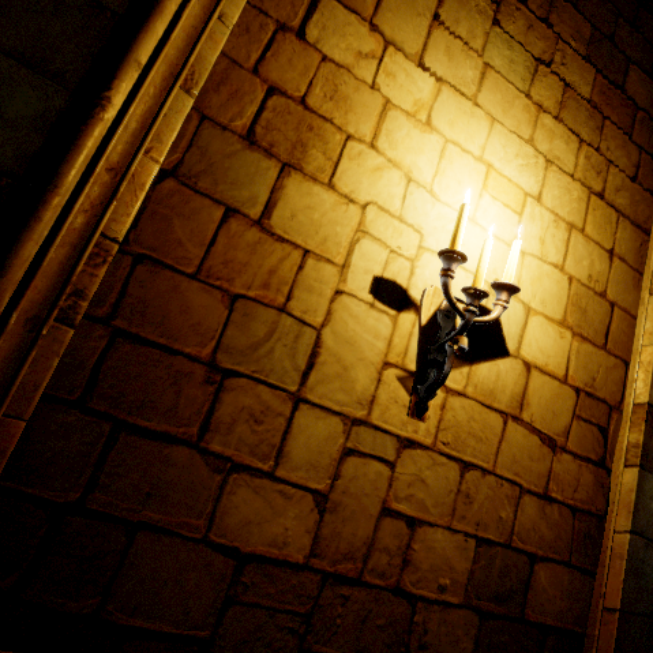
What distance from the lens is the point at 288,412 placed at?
5.87ft

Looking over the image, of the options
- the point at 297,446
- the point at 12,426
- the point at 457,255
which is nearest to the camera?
the point at 12,426

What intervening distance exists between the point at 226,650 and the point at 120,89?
1.97 m

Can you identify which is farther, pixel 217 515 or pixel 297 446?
pixel 297 446

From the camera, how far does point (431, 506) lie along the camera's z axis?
205cm

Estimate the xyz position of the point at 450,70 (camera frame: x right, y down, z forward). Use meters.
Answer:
(0.67, -1.38, 2.29)

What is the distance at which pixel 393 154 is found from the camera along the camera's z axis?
2.08 meters

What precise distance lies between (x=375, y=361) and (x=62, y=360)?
1223 millimetres

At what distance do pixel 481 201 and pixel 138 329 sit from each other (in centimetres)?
181

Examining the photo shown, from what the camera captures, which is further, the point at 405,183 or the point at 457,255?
the point at 405,183

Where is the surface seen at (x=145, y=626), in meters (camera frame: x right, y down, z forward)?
(-0.61, 1.01, 1.52)

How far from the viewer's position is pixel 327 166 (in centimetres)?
193

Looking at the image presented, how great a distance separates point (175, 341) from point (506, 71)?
7.82 feet

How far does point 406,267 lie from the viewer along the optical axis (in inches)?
81.9

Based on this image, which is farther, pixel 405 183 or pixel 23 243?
pixel 405 183

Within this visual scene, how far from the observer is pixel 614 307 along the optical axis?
8.87 ft

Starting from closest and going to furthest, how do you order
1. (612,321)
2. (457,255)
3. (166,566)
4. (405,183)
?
1. (166,566)
2. (457,255)
3. (405,183)
4. (612,321)

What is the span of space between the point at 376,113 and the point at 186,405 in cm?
159

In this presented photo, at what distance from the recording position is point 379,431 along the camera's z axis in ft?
6.40

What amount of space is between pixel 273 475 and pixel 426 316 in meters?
0.98

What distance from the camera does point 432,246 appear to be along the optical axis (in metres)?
2.15

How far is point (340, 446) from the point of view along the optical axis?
73.7 inches

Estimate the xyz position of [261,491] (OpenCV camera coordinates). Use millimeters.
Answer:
(-256, 635, 1727)
